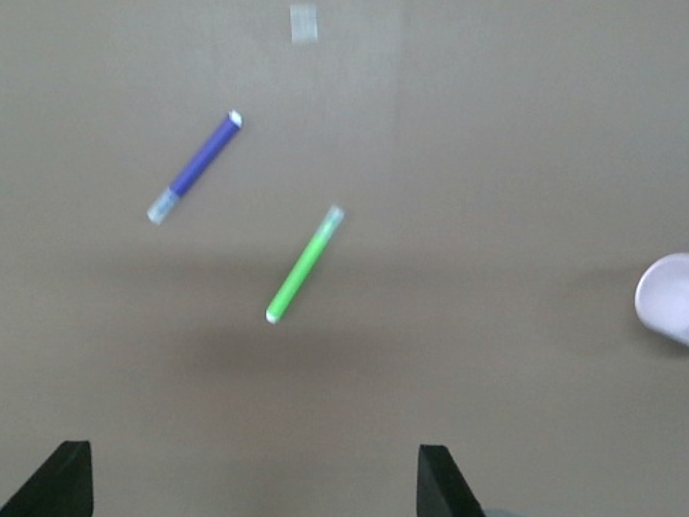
[INFO] lateral and vertical end effector move to the purple pen at (225, 131): 5.4 centimeters left / 14.1 centimeters up
[INFO] side offset from the gripper to the green pen at (330, 224): 4.8 centimeters right
[INFO] end effector approach distance the purple pen at (225, 131): 37.6 centimeters
